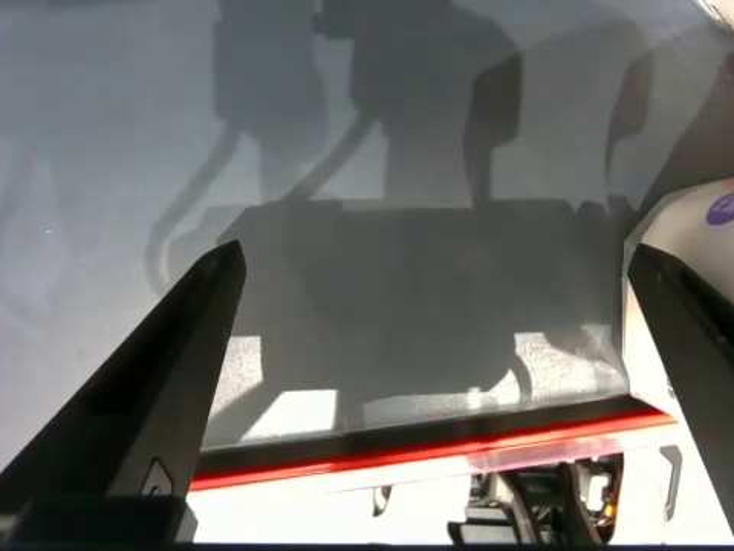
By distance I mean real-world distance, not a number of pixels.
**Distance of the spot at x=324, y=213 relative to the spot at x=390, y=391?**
57 mm or so.

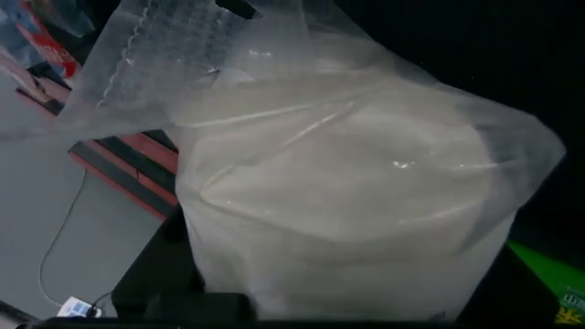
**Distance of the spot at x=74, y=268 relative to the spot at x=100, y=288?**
140 mm or so.

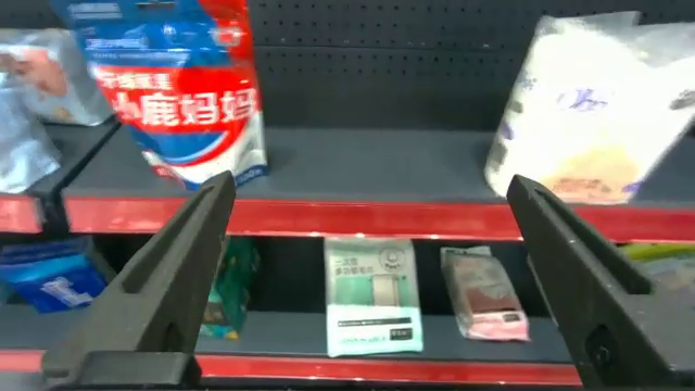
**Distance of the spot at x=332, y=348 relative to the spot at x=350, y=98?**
413 mm or so.

